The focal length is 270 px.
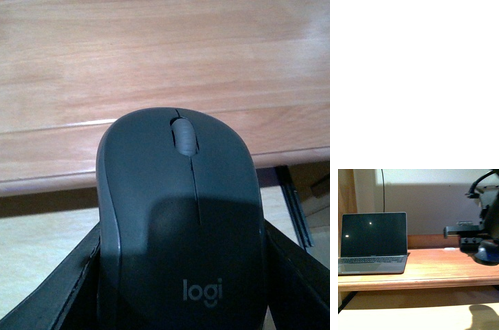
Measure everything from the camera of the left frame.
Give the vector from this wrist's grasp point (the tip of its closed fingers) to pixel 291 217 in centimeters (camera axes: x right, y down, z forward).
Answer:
(11.7, 2.7, 16.7)

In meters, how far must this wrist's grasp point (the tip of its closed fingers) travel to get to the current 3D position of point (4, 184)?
0.145

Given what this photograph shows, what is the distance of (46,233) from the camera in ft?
0.829

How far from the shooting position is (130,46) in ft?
0.788

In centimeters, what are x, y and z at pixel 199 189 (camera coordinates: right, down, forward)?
(1.1, 0.7, 8.4)

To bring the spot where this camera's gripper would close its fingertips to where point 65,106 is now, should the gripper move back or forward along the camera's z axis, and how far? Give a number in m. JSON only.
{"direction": "forward", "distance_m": 0.110}

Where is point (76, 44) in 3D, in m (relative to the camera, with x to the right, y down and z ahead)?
(-0.077, -0.105, 0.238)

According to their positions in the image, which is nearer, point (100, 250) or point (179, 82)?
point (100, 250)

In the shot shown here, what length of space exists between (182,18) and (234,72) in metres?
0.078

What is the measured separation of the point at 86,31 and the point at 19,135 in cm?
11.5

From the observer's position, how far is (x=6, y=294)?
0.752 feet

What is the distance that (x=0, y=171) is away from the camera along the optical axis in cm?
18.8

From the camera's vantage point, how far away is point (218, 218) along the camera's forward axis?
0.266ft

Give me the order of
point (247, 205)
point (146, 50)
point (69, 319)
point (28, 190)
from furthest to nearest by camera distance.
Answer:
point (146, 50)
point (28, 190)
point (247, 205)
point (69, 319)

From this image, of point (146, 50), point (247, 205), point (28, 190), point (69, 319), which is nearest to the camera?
point (69, 319)

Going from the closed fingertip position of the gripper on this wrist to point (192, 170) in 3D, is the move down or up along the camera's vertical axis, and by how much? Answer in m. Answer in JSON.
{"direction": "up", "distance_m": 0.022}

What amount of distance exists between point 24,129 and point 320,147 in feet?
0.735

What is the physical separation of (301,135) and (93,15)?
213 mm

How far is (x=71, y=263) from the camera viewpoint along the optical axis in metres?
0.072

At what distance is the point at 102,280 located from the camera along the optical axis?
0.077 meters

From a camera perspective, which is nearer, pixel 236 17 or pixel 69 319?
pixel 69 319

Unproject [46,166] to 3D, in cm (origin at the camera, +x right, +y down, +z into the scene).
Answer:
(-8.4, 0.1, 19.2)

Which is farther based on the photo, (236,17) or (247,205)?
(236,17)

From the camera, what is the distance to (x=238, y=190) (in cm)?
8.9

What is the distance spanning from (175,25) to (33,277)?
0.863 feet

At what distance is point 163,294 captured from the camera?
7.1 centimetres

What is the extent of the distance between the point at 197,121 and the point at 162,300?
0.062m
